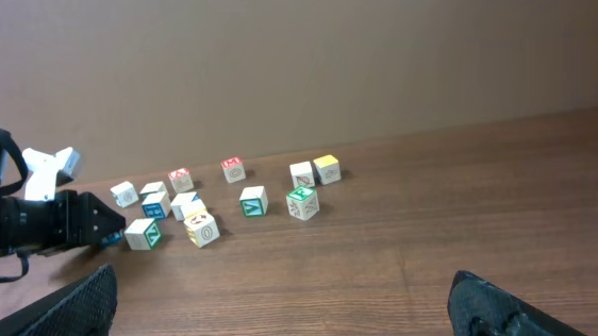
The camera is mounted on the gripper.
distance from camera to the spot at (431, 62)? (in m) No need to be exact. 0.56 m from the camera.
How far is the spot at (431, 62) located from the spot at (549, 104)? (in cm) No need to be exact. Roughly 21 cm in a straight line.
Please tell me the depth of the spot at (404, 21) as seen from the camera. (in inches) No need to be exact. It's 21 in away.
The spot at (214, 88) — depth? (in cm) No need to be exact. I'd say 59 cm.
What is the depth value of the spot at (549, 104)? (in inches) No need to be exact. 23 in.
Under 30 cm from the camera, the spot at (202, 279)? no
